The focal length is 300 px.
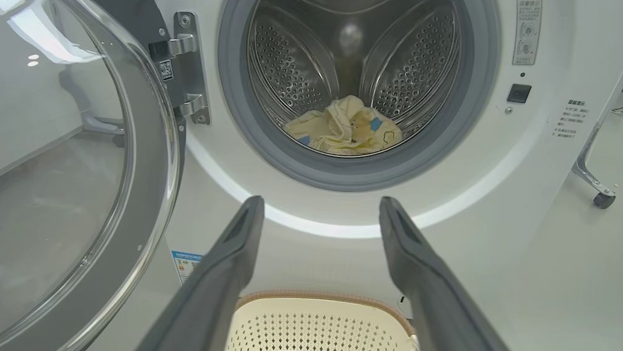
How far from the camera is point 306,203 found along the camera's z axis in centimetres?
46.8

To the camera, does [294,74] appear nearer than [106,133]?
No

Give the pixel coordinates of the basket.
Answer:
(321, 329)

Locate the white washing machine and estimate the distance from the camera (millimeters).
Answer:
(481, 149), 379 millimeters

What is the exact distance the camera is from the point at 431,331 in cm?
6.5

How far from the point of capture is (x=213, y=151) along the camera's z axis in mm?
432

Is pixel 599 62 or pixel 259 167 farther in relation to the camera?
pixel 259 167

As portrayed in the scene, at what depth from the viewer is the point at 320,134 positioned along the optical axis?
22.58 inches

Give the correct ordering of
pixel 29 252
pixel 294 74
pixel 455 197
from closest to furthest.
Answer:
pixel 29 252 → pixel 455 197 → pixel 294 74

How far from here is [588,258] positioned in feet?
2.44

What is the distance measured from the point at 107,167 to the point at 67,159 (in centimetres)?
3.9

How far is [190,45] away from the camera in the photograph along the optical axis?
0.34 metres

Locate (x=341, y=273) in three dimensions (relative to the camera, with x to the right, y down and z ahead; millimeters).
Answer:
(51, 166, 518)

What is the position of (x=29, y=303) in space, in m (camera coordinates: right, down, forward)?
(-0.224, 0.102, 0.239)

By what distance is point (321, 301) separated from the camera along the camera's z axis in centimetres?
48.3

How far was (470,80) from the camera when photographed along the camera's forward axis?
1.094 ft

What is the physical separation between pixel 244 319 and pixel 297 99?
417mm

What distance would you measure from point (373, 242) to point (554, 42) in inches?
13.35

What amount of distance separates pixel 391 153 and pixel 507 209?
0.570ft
